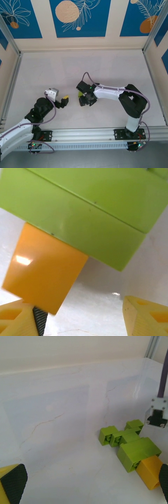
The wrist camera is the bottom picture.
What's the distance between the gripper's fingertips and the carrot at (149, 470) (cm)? 15.4 cm
